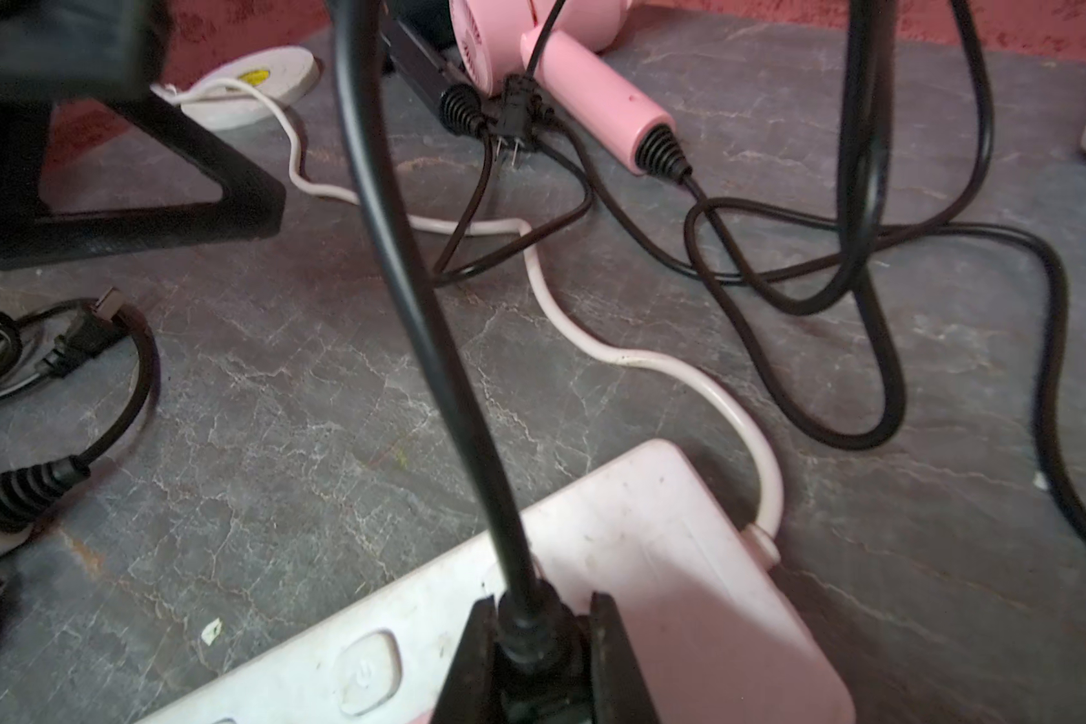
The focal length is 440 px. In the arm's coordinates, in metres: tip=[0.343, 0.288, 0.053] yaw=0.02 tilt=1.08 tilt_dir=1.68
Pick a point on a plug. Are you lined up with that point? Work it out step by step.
Plug: at (94, 332)
Going straight down, the gripper lands at: (552, 628)
Offset right in the picture ≈ -0.254 m
Offset up in the picture ≈ 0.137 m
Picture right, in the arm's axes = (cos(yaw), sin(yaw)) = (cos(0.02), sin(0.02)) = (1.000, 0.020)
Picture up, in the arm's axes = (-sin(yaw), cos(yaw)) = (-0.020, 1.000)
Move = offset right × picture right + offset up × picture up = -0.254 × (1.000, 0.020) + 0.137 × (-0.020, 1.000) = (-0.257, 0.132) m
Target = tip + move = (0.343, 0.288) + (-0.257, 0.132) = (0.086, 0.420) m
Length of the move = √((-0.257)² + 0.132²) = 0.289 m
Lined up (within 0.02 m)? 0.289 ≥ 0.02, so no
